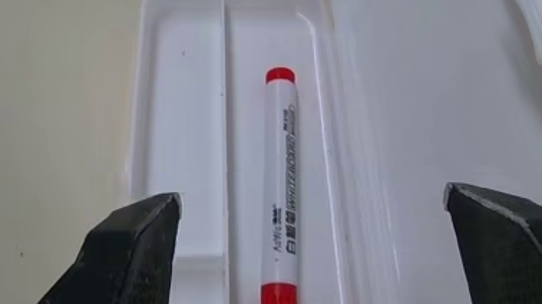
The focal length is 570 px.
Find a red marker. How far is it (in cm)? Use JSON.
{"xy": [278, 253], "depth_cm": 21.3}
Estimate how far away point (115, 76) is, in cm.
25.7
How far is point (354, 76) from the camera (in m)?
0.27
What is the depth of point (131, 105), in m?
0.25
